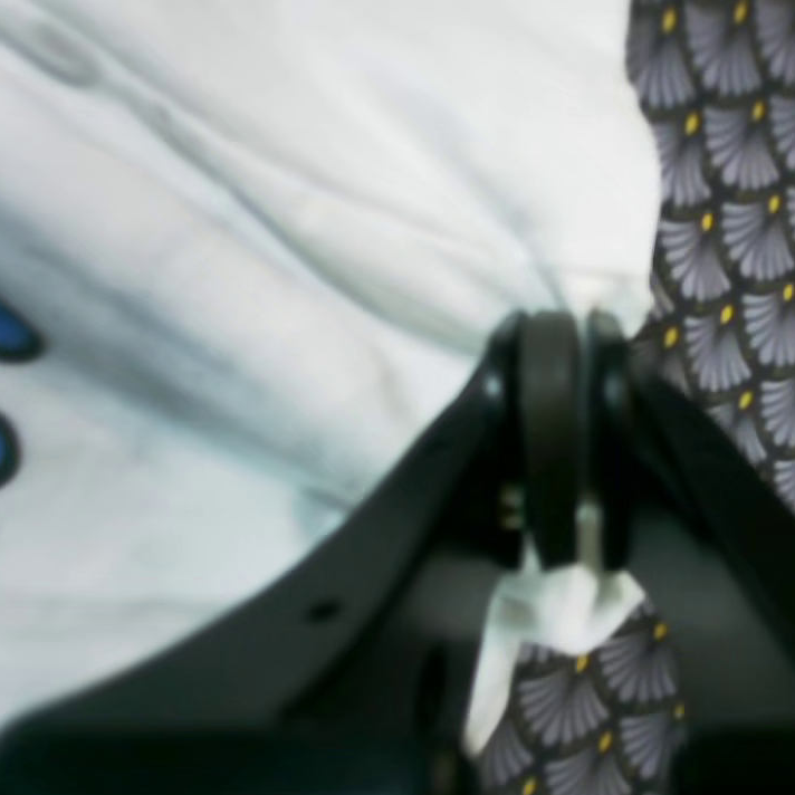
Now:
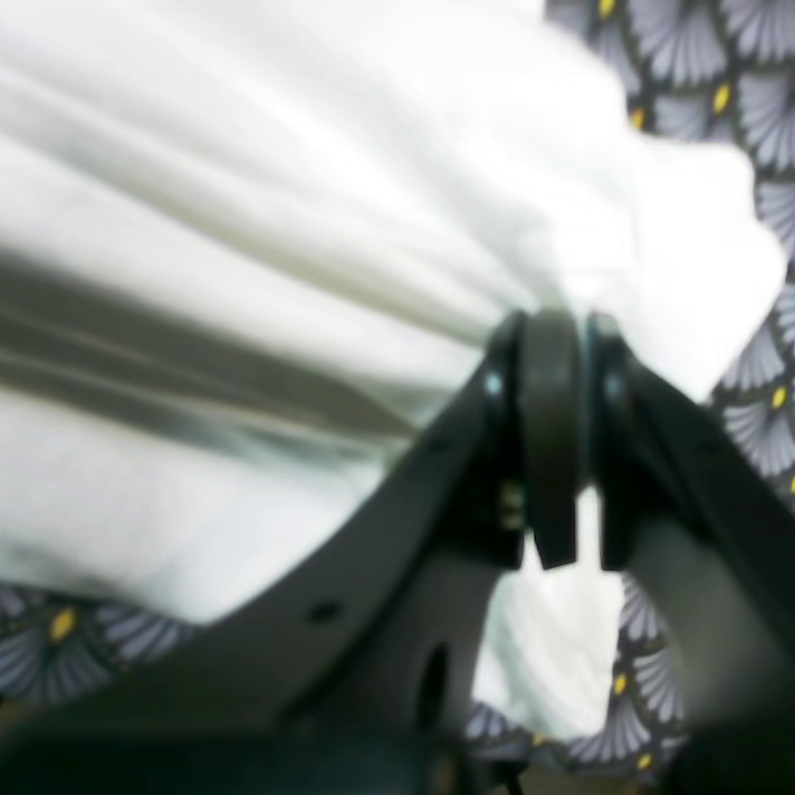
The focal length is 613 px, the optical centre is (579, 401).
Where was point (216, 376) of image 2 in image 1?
out of view
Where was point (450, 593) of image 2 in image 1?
on the gripper
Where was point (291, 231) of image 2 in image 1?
out of view
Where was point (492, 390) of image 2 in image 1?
on the gripper
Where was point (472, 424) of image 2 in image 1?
on the gripper
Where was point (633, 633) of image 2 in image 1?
out of view
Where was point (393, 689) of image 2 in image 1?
on the gripper
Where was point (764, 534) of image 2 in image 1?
on the gripper
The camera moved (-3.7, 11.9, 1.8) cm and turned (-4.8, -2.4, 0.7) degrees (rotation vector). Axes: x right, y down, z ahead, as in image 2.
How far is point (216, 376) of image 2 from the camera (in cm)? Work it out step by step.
In image 1: out of view, so can't triangulate
Estimated depth: about 12.1 cm
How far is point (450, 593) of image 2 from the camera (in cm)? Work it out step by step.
In image 1: it moves with the camera, so can't triangulate
Estimated depth: about 7.7 cm
